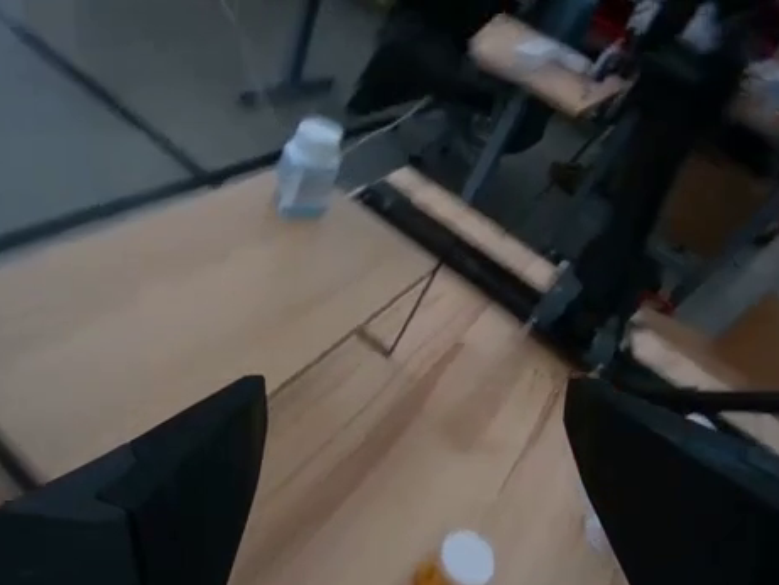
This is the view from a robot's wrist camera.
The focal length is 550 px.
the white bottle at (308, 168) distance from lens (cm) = 49.5
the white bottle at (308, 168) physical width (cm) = 5.3
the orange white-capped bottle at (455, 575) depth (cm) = 41.8
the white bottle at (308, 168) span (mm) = 95
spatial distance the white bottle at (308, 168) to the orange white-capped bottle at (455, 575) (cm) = 36.2
